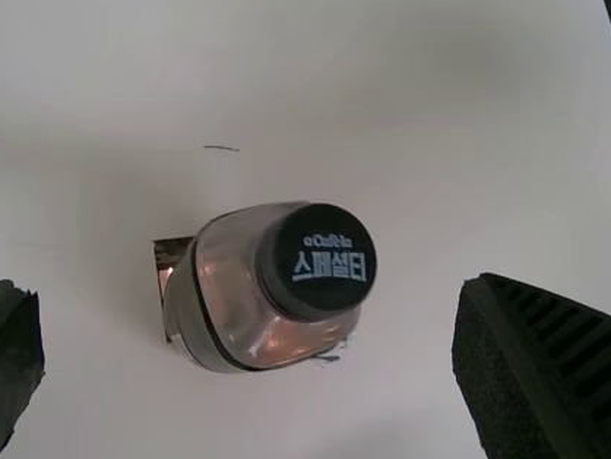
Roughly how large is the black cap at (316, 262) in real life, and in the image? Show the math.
Actual size ≈ 4.1 cm
Opposite edges: (265, 288), (368, 237)
Apparent size = √((368 - 265)² + (288 - 237)²) = 115 px
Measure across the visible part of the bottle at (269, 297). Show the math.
Actual size ≈ 6.3 cm
Opposite edges: (266, 205), (273, 368)
Apparent size = √((273 - 266)² + (368 - 205)²) = 163 px
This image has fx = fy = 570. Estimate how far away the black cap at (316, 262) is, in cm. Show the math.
Distance from the camera = focal length · actual size / apparent size = 570 · 4.1 / 115 = 20.3 cm
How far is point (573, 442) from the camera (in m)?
0.073
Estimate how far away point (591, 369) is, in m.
0.085
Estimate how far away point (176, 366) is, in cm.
32.7
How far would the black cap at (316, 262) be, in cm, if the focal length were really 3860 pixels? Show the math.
Distance from the camera = focal length · actual size / apparent size = 3860 · 4.1 / 115 = 137.6 cm
